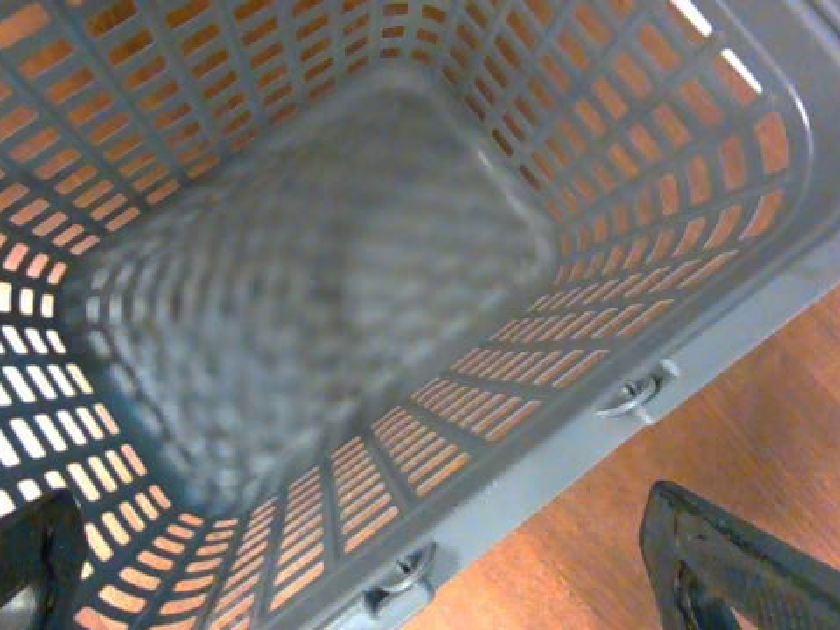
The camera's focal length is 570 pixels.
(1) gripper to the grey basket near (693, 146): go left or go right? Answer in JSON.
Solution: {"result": "right"}
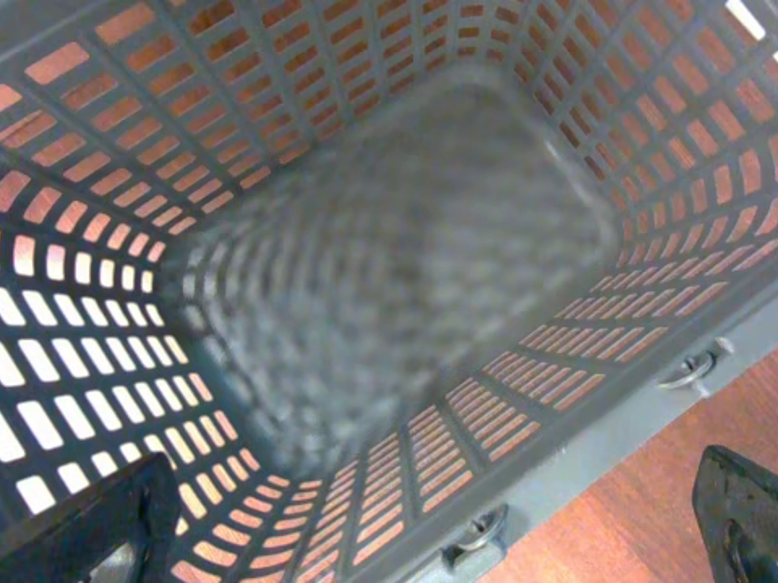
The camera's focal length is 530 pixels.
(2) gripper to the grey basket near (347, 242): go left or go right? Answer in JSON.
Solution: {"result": "left"}
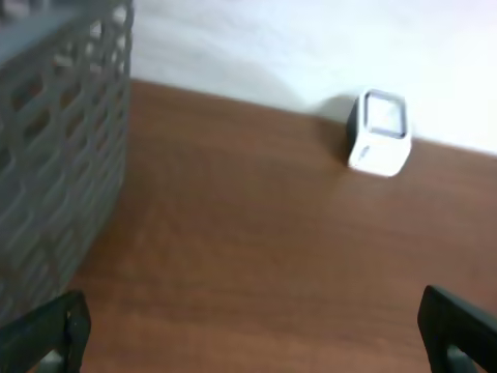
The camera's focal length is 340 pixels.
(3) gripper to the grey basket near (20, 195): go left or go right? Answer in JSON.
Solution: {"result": "left"}
